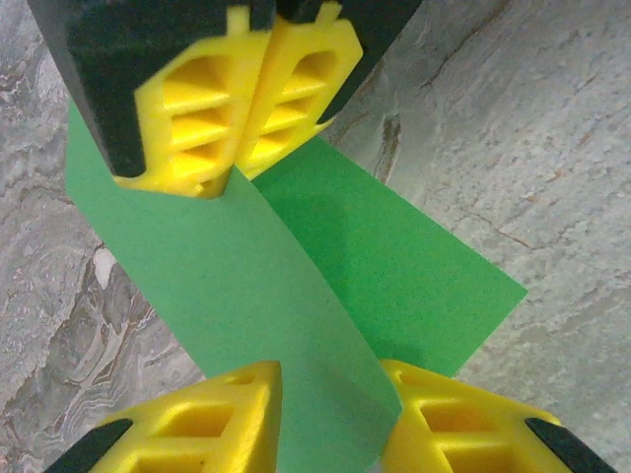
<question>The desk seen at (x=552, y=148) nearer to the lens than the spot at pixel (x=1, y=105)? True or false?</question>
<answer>true</answer>
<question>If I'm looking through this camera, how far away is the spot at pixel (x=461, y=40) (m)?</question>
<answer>I'd estimate 0.109 meters.</answer>
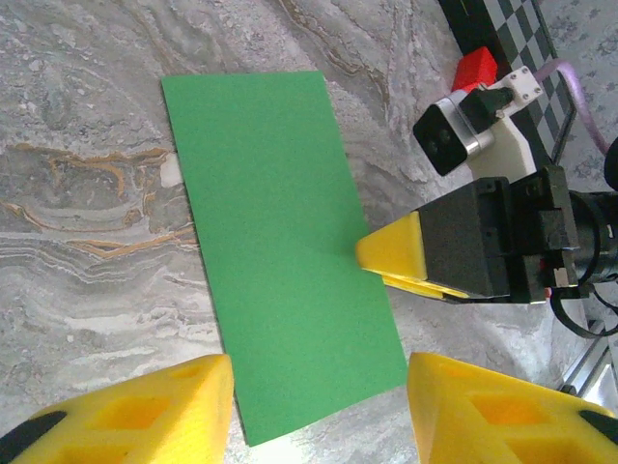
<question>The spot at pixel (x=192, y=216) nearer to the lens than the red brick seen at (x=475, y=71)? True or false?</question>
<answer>true</answer>
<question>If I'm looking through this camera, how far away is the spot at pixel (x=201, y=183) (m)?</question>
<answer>I'd estimate 0.200 meters.</answer>
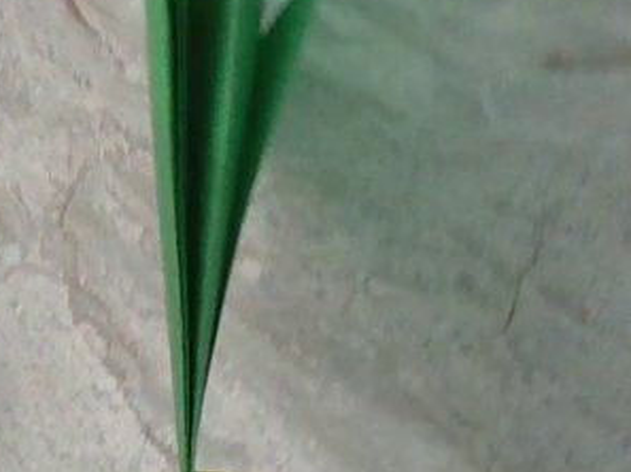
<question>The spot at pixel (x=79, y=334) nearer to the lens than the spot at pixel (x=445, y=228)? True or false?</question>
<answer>false</answer>
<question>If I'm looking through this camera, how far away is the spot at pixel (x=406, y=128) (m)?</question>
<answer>I'd estimate 0.160 meters.</answer>
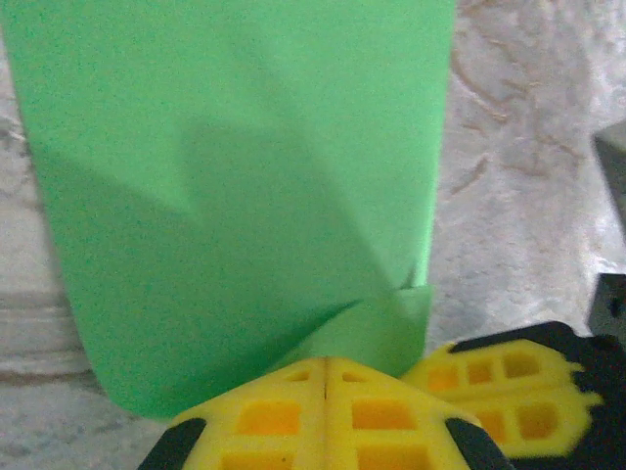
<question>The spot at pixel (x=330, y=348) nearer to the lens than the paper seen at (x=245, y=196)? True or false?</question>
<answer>false</answer>
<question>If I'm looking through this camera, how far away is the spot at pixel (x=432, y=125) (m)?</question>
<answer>I'd estimate 0.117 meters.</answer>
